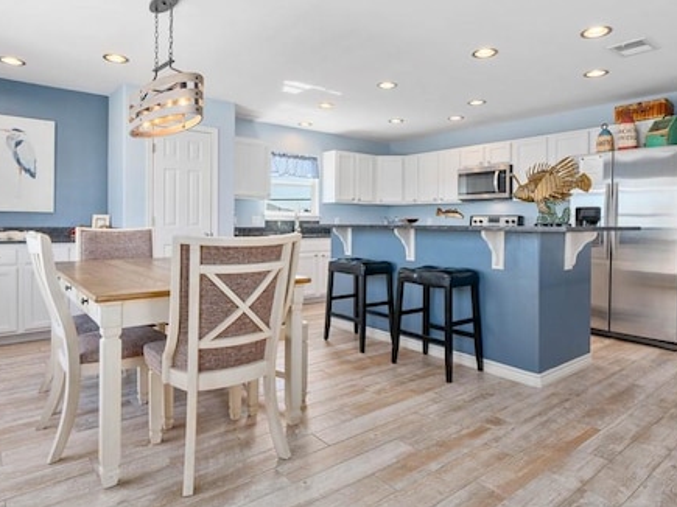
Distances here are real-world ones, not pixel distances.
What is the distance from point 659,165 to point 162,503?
428cm

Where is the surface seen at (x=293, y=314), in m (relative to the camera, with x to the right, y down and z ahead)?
(-0.22, 0.30, 2.46)

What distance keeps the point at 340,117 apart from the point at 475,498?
4559mm

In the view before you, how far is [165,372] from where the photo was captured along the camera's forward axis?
6.56ft

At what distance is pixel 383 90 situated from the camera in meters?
4.48

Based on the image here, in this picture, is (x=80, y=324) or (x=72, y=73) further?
(x=72, y=73)

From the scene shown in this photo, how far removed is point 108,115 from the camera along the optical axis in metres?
4.83

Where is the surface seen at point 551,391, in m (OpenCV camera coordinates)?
(1.31, 0.84, 2.98)

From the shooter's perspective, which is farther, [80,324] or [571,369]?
[571,369]

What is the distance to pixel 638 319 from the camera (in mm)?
4144

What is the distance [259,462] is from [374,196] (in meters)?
5.16

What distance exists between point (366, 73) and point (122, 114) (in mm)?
2300

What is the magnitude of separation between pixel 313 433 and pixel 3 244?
3251mm

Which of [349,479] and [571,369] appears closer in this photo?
[349,479]

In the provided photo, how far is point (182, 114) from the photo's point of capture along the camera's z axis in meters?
2.62

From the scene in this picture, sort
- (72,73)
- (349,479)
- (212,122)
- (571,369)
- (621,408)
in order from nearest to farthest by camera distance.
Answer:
(349,479) → (621,408) → (571,369) → (72,73) → (212,122)

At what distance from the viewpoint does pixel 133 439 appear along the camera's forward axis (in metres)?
2.36

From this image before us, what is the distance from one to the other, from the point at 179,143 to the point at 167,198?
549 mm

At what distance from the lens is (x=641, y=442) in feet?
7.54

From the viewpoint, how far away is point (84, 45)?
339 cm

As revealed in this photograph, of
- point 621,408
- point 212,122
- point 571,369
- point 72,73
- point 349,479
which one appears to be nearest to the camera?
point 349,479

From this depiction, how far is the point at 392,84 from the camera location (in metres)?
4.28

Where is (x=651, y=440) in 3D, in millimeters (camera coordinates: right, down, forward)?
(1489, 886, 2315)
